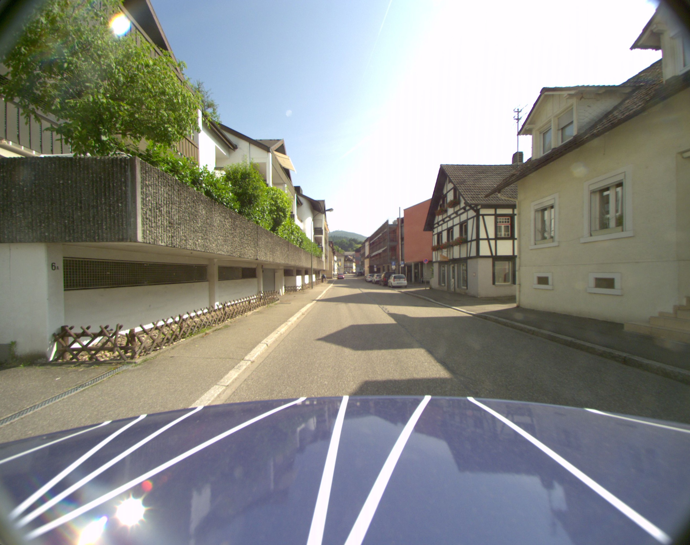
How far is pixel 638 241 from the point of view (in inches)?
233

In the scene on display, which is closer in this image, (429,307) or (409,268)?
(429,307)

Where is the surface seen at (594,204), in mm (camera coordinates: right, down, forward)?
(7285, -2065, 7102)

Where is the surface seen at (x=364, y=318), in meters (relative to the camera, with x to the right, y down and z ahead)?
(0.68, 1.60, 8.90)

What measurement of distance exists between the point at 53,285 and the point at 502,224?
56.8 ft

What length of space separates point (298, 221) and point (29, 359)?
2798 centimetres

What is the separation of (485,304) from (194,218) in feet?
43.7

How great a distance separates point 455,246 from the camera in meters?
15.8

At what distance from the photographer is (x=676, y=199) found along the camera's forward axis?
5.26 meters

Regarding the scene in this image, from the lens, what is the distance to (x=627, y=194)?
6159mm

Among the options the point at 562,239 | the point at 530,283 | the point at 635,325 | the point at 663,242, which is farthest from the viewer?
the point at 530,283

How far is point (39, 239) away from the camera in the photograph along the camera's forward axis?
12.0 ft

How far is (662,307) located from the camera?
547cm

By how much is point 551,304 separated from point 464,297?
22.3ft

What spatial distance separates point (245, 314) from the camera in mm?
8587

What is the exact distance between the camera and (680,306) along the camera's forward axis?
5214 millimetres

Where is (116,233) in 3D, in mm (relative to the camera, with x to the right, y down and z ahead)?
(-3483, -629, 3668)

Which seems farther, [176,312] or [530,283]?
[530,283]

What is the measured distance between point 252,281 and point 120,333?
25.6 ft

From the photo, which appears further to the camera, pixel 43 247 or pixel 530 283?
pixel 530 283

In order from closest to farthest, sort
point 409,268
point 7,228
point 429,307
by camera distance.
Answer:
point 7,228 < point 429,307 < point 409,268

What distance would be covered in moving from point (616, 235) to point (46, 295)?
12293mm

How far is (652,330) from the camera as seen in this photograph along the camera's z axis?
5436 mm
